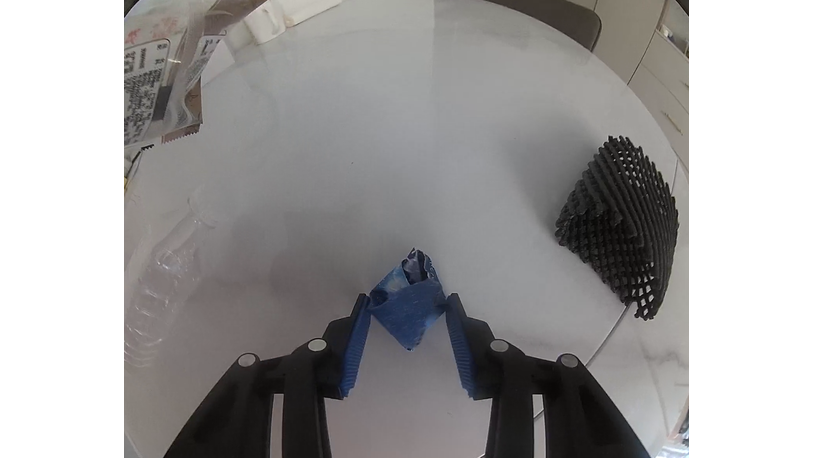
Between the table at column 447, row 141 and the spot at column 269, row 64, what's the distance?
330mm
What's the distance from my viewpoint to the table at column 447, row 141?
168mm
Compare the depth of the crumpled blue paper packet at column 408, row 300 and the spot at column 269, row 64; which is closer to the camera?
the crumpled blue paper packet at column 408, row 300
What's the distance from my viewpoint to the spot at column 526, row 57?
226mm
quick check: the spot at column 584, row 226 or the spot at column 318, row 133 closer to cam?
the spot at column 584, row 226
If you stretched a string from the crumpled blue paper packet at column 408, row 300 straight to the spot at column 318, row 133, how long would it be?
154mm
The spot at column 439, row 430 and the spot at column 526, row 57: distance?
388mm
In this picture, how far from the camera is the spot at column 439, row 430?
97mm
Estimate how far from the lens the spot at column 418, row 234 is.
142mm
